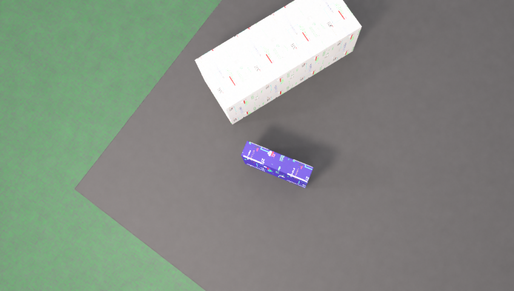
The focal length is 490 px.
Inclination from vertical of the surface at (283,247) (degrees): 90°
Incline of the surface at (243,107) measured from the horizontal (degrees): 90°
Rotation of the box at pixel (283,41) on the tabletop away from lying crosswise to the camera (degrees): 32°
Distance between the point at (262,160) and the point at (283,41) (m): 0.175m
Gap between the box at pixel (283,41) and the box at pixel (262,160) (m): 0.052m
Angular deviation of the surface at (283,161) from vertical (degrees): 90°
